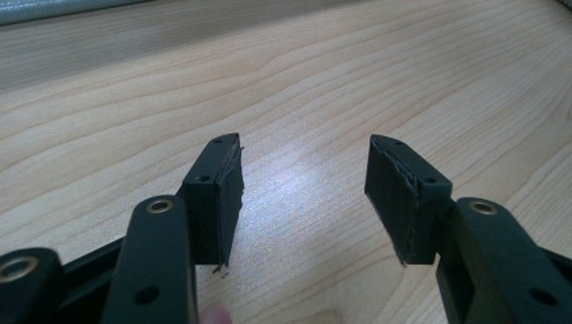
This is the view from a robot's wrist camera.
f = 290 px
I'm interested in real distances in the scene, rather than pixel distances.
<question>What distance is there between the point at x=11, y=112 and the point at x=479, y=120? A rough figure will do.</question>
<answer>25 cm</answer>
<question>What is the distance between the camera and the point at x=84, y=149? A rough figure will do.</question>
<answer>12 cm</answer>
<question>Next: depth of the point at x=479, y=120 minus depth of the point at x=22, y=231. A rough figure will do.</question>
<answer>8 cm</answer>
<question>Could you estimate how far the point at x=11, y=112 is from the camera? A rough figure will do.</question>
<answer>12 cm</answer>
